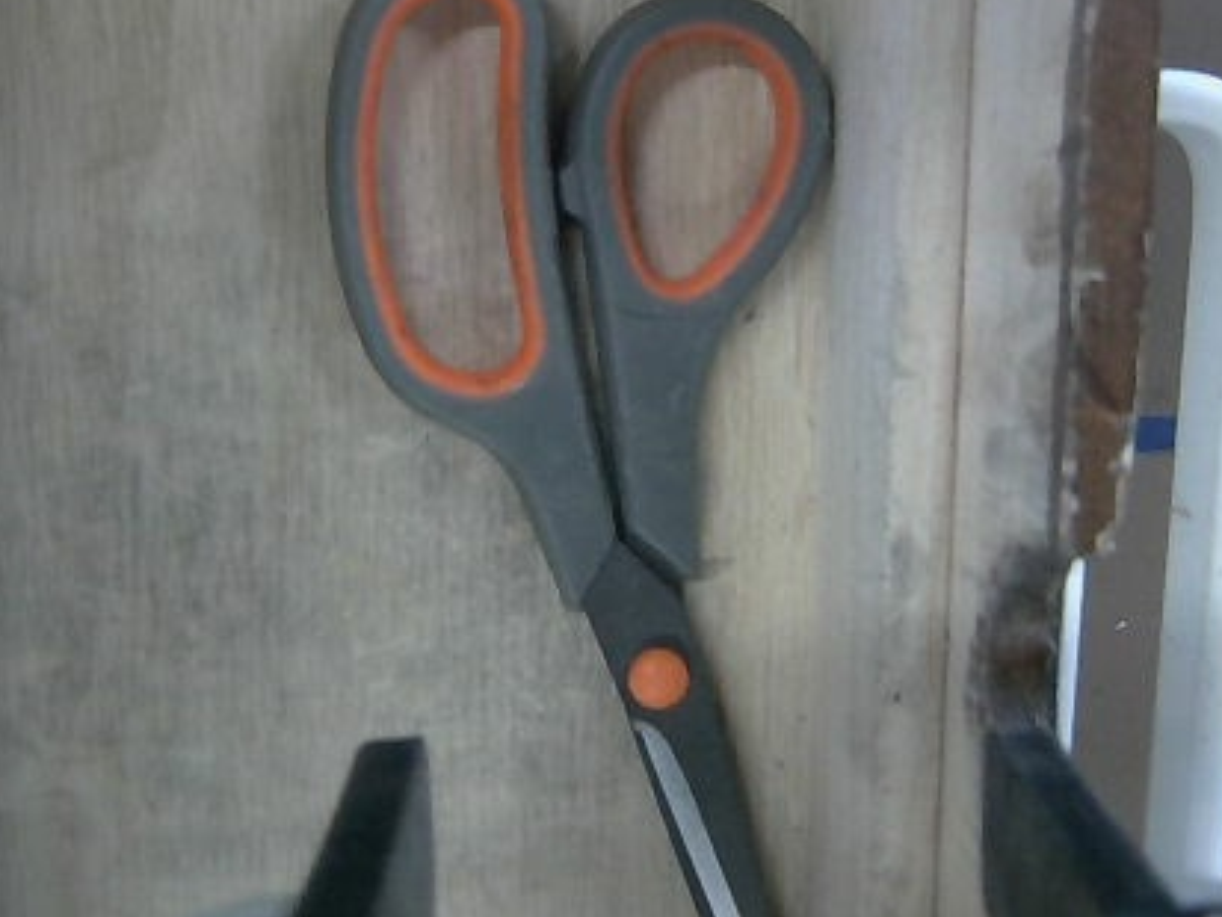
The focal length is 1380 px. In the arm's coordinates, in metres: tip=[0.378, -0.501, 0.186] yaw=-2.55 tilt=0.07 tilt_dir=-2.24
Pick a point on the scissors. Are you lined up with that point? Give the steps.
Scissors: at (605, 465)
Where the gripper would land: (652, 639)
Offset right in the image ≈ -0.007 m
Offset up in the image ≈ 0.029 m
Image right, in the arm's axes = (cos(yaw), sin(yaw)) = (cos(-2.55), sin(-2.55)) = (-0.830, -0.558)
Image up, in the arm's axes = (-sin(yaw), cos(yaw)) = (0.558, -0.830)
Move = offset right · image right + offset up · image up = -0.007 · (-0.830, -0.558) + 0.029 · (0.558, -0.830) = (0.022, -0.020) m
Goal = tip + move = (0.378, -0.501) + (0.022, -0.020) = (0.400, -0.521) m
Length of the move = √(0.022² + (-0.020)²) = 0.030 m
Lined up (within 0.02 m)? 0.030 ≥ 0.02, so no
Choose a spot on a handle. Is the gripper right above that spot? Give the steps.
Handle: at (519, 406)
Where the gripper would land: (652, 639)
Offset right in the image ≈ -0.021 m
Offset up in the image ≈ 0.039 m
Image right, in the arm's axes = (cos(yaw), sin(yaw)) = (cos(-2.55), sin(-2.55)) = (-0.830, -0.558)
Image up, in the arm's axes = (-sin(yaw), cos(yaw)) = (0.558, -0.830)
Move = offset right · image right + offset up · image up = -0.021 · (-0.830, -0.558) + 0.039 · (0.558, -0.830) = (0.039, -0.021) m
Goal = tip + move = (0.378, -0.501) + (0.039, -0.021) = (0.417, -0.522) m
Length of the move = √(0.039² + (-0.021)²) = 0.044 m
Lined up (within 0.02 m)? 0.044 ≥ 0.02, so no
